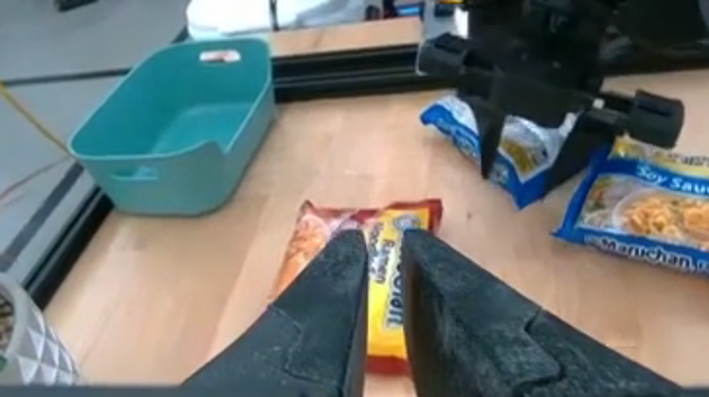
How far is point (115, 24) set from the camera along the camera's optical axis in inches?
129.38

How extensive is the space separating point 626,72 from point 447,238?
0.888ft

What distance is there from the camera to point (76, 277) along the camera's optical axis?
0.526 metres

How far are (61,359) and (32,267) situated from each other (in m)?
0.201

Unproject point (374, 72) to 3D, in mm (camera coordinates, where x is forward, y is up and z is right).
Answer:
(662, 133, 21)

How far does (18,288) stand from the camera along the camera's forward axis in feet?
1.103

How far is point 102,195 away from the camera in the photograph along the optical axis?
1.901ft

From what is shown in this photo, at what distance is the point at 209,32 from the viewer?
1495 mm

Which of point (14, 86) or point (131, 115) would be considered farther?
point (14, 86)

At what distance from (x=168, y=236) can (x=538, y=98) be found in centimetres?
33.0

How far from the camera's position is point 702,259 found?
39.3 centimetres

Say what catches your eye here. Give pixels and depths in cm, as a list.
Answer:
- blue-yellow packet (692, 209): 40.4 cm

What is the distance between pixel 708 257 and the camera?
0.390 meters

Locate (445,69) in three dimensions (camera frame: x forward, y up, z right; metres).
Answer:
(0.449, 0.093, 0.064)

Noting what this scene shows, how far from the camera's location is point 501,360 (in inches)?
2.58

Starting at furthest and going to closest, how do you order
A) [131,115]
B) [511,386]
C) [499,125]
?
1. [131,115]
2. [499,125]
3. [511,386]

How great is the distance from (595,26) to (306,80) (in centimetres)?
36.3

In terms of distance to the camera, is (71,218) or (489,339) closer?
(489,339)
